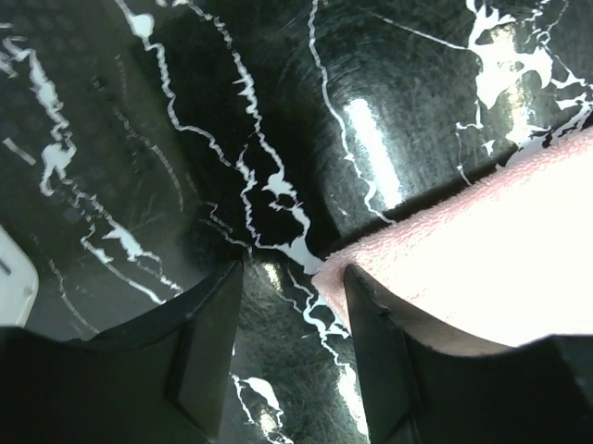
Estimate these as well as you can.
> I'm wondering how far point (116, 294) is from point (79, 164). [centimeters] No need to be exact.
~6 cm.
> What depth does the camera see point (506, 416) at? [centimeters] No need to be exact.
~4 cm.
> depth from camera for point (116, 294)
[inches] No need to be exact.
~6 in.
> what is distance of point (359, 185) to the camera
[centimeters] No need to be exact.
~14 cm.
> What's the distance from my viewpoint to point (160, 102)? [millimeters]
~124 mm.
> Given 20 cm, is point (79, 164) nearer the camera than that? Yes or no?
Yes.
